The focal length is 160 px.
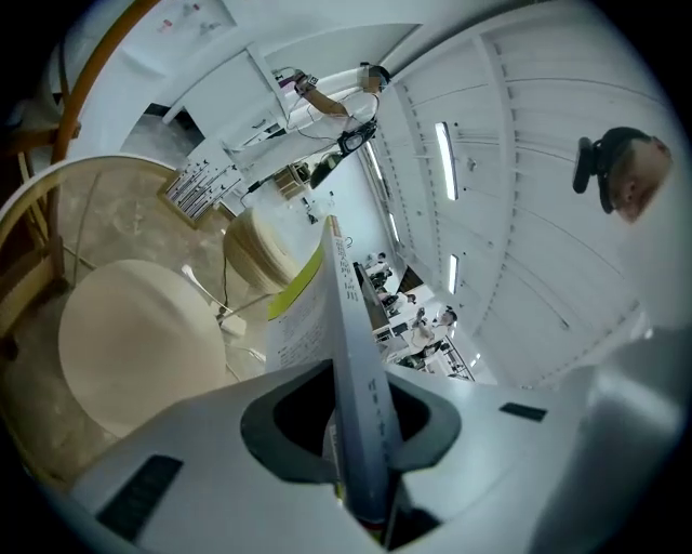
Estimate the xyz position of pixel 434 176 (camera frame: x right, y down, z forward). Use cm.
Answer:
(189.8, -213.9, 287.2)

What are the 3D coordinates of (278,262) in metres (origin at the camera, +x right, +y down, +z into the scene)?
(-0.126, -0.030, 0.301)

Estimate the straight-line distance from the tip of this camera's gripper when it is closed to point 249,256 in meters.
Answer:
0.276

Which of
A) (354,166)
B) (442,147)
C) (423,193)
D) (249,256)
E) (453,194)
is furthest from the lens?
(354,166)

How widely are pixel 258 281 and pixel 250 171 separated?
143.2cm

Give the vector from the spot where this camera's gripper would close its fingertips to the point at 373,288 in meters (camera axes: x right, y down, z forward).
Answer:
(0.347, 0.070, 1.833)

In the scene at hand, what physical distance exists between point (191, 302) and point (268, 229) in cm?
32.9

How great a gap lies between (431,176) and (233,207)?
3.692 meters

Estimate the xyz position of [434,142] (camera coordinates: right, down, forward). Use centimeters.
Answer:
(166.1, -251.1, 227.3)

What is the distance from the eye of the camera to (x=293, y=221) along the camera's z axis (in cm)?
298.4

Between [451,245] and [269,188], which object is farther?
[451,245]

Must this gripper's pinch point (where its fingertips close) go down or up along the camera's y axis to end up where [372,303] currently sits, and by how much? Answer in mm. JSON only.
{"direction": "down", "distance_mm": 241}

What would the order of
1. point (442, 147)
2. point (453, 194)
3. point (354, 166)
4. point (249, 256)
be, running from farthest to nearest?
1. point (354, 166)
2. point (453, 194)
3. point (442, 147)
4. point (249, 256)

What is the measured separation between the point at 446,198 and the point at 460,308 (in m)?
3.230

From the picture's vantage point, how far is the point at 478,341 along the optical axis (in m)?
3.675

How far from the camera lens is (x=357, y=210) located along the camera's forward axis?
5.364 metres

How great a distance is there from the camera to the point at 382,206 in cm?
523.3

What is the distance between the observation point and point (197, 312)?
373 millimetres

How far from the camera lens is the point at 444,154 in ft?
6.063

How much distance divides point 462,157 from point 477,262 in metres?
2.046

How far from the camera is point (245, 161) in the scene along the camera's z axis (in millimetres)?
1152

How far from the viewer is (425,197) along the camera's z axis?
3.300m

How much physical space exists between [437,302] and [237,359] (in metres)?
5.693

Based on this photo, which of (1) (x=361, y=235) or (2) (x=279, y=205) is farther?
(1) (x=361, y=235)

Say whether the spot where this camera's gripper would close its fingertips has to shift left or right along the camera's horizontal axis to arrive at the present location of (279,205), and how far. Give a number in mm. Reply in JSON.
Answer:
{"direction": "left", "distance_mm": 1099}

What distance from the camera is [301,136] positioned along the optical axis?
3.482 ft

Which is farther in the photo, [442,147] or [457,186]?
[457,186]
